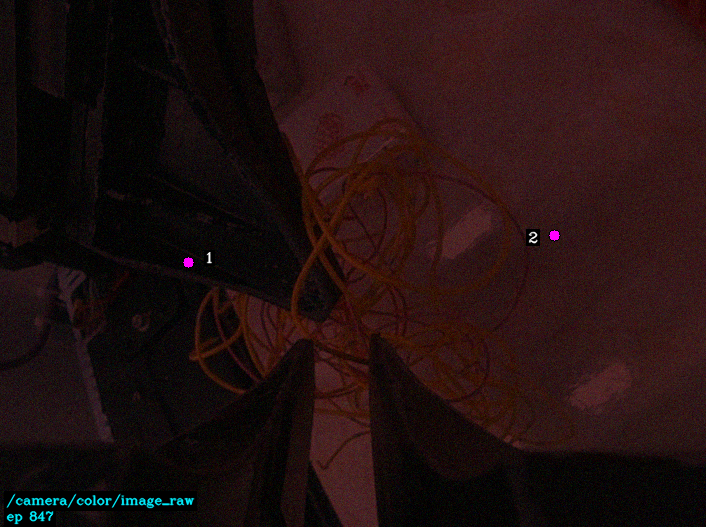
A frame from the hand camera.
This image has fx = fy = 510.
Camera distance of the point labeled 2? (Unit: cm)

24.9 centimetres

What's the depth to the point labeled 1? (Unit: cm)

16.7 centimetres

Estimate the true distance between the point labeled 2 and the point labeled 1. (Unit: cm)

17.4 centimetres

